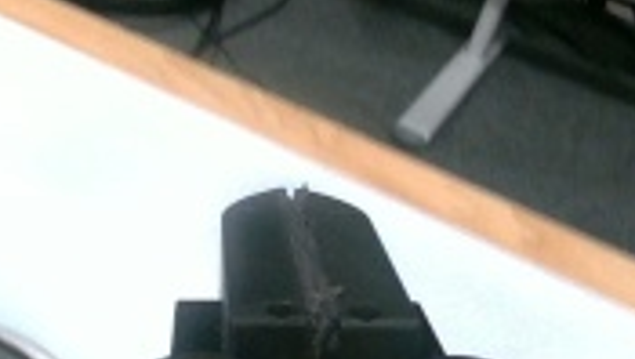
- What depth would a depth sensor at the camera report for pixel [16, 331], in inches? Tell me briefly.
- Looks like 12.0in.
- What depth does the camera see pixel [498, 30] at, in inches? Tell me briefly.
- It's 67.1in away.
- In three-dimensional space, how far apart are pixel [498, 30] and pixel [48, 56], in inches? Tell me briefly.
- I'd say 54.3in.
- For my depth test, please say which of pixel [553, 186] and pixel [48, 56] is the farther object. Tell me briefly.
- It would be pixel [553, 186].
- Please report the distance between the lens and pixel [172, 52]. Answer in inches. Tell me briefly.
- 19.4in, roughly.
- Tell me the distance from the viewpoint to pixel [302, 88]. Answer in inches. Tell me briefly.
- 60.6in, roughly.
